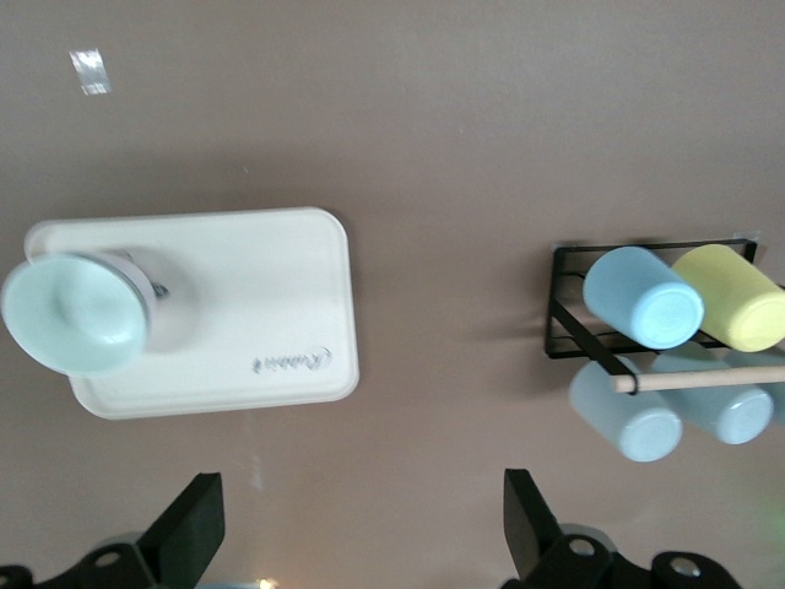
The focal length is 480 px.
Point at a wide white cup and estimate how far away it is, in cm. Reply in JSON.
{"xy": [74, 313], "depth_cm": 46.8}
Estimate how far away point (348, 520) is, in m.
0.627
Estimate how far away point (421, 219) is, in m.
0.487
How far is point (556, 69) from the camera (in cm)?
44.6
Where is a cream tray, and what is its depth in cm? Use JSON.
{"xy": [247, 308], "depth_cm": 50.3}
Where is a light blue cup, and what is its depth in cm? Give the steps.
Position in the image: (644, 298)
Endpoints: (596, 261), (690, 337)
Apparent size = sqrt((690 - 596)^2 + (337 - 261)^2) = 121 px
True size: about 10.0 cm
Distance from the camera = focal length * true size / apparent size = 480 * 10.0 / 121 = 39.7 cm
